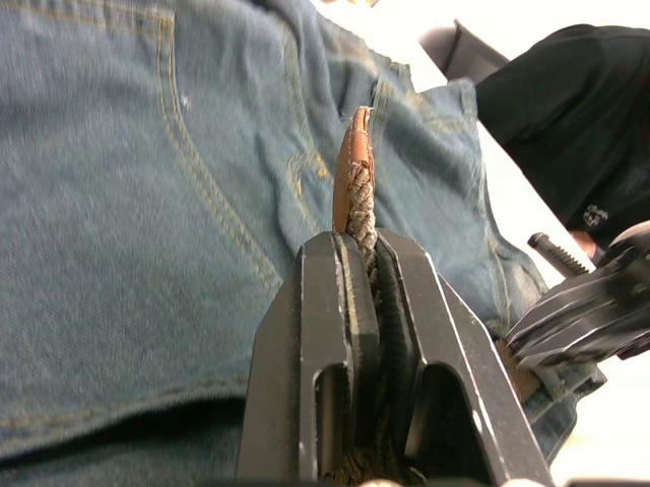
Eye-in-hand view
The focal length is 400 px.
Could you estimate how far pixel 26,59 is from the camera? Seen from the camera, pixel 26,59 lies at a depth of 164 mm.
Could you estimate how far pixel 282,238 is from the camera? Seen from the camera, pixel 282,238 lies at a depth of 209 mm.
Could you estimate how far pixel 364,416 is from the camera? Seen from the camera, pixel 364,416 lies at a depth of 63 mm.
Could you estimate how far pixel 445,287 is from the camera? Seen from the camera, pixel 445,287 lies at a depth of 67 mm.
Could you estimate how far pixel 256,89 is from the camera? Seen from the camera, pixel 256,89 lies at a depth of 261 mm.
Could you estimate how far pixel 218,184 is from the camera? Seen from the camera, pixel 218,184 lies at a depth of 208 mm.
